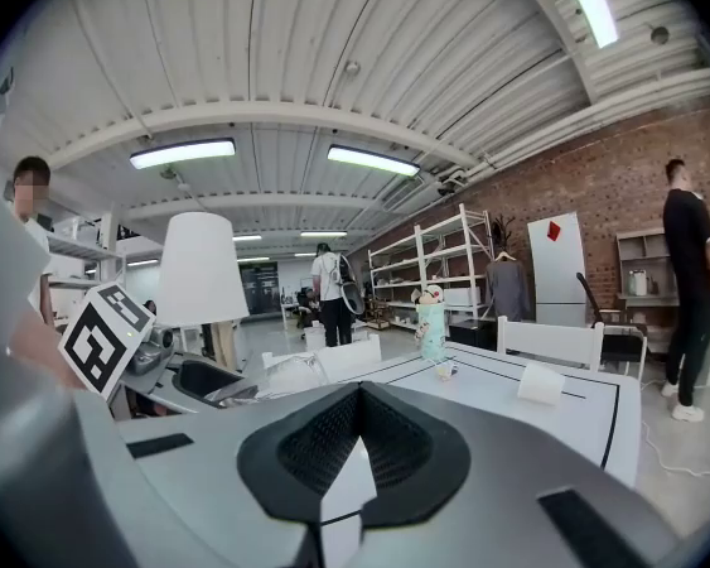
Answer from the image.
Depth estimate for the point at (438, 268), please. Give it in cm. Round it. 354 centimeters
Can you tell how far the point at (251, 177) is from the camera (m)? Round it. 2.60 meters
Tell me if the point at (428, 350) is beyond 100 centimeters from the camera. nope
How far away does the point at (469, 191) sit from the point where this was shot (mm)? 2733 millimeters
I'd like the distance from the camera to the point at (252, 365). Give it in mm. 2617 millimeters
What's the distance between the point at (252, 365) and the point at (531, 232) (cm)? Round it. 402 centimeters
